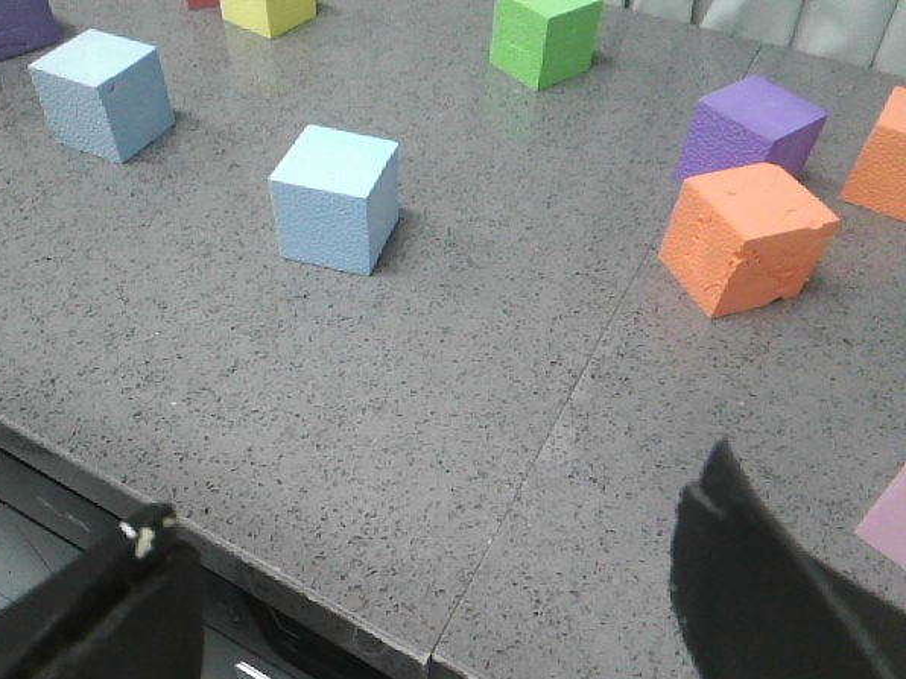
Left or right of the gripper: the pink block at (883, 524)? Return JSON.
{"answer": "right"}
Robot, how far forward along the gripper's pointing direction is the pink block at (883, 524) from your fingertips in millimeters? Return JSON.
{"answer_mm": 191}
